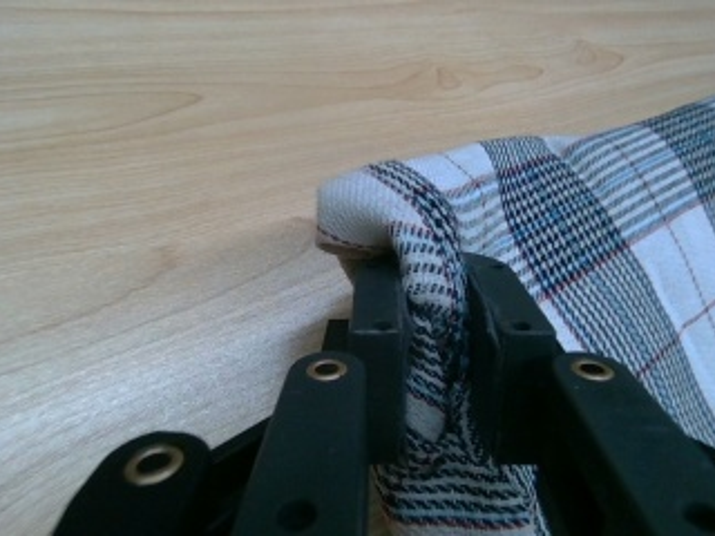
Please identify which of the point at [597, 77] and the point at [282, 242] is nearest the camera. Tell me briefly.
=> It's the point at [282, 242].
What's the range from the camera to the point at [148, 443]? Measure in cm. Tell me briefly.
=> About 6.3 centimeters from the camera.
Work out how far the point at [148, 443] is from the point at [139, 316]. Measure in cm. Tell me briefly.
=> That's roughly 6.9 centimeters.
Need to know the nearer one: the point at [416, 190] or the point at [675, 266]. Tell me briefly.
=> Going with the point at [416, 190].
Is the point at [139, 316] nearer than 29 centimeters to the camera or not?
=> Yes.
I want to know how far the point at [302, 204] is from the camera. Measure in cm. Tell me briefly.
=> Maybe 15.7 centimeters.
